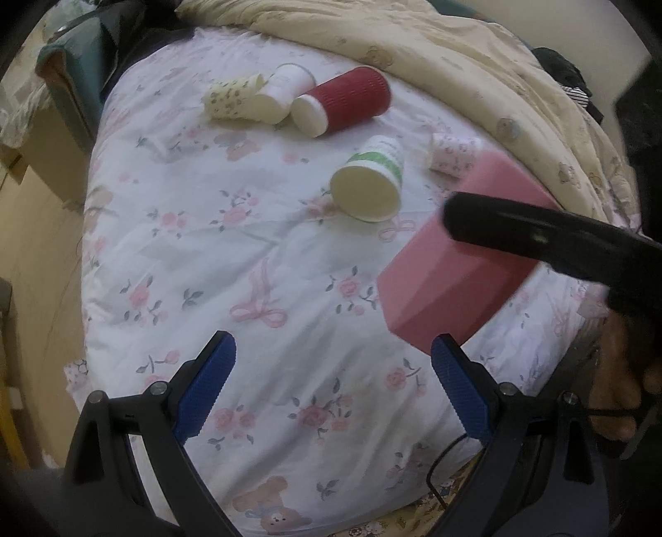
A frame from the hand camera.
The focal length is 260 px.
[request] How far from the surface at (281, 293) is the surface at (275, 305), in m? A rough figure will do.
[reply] roughly 0.01 meters
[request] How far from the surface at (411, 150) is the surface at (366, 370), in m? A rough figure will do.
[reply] roughly 0.29 meters
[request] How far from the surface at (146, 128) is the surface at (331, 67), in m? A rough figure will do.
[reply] roughly 0.35 meters
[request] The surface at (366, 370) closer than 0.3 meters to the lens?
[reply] yes
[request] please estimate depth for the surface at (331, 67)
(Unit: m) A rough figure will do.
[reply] roughly 0.39 meters
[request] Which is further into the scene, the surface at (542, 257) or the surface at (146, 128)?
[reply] the surface at (146, 128)
